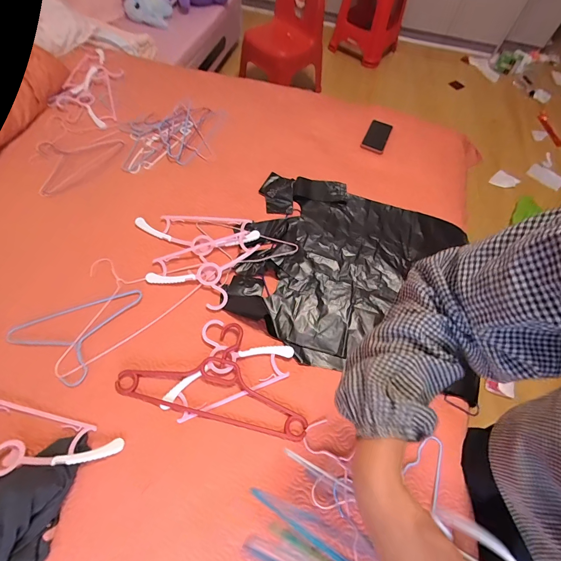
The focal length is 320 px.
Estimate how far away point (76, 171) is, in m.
0.958
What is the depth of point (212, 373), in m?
0.650
